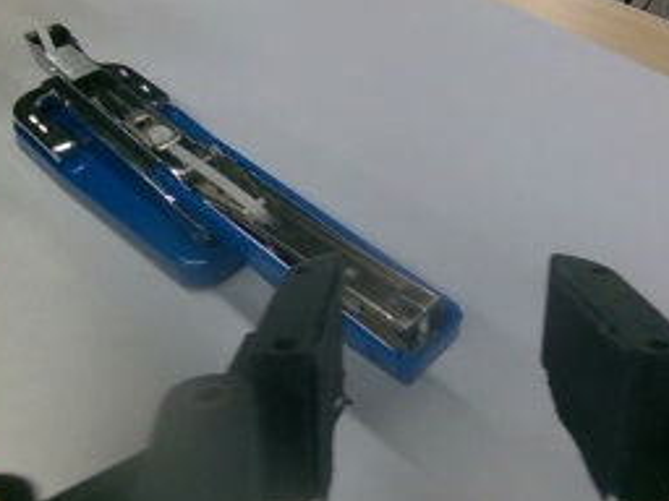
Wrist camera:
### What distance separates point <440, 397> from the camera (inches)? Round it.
It's about 7in away.

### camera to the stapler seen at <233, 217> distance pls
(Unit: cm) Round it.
Around 18cm.

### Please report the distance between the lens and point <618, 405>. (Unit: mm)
Roughly 70mm from the viewpoint.

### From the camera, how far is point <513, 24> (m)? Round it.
I'd estimate 0.32m.

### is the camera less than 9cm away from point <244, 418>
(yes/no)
yes

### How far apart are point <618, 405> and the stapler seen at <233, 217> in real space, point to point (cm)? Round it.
13cm

